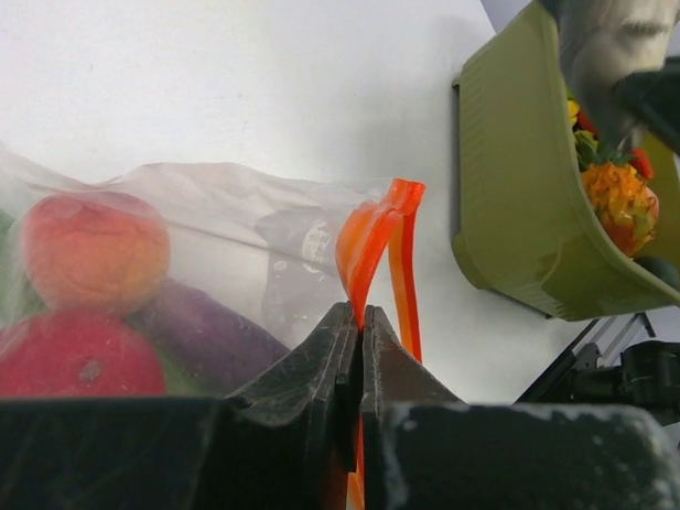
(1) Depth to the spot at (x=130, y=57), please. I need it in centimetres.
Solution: It's roughly 37.9 cm from the lens.
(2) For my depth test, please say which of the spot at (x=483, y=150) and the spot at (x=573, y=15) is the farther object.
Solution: The spot at (x=483, y=150).
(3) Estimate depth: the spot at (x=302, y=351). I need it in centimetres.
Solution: 10.3 cm.
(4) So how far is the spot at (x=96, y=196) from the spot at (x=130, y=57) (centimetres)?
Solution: I get 12.9 cm.
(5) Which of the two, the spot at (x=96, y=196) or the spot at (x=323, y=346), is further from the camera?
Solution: The more distant is the spot at (x=96, y=196).
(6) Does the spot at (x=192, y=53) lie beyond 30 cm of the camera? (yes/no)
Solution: Yes.
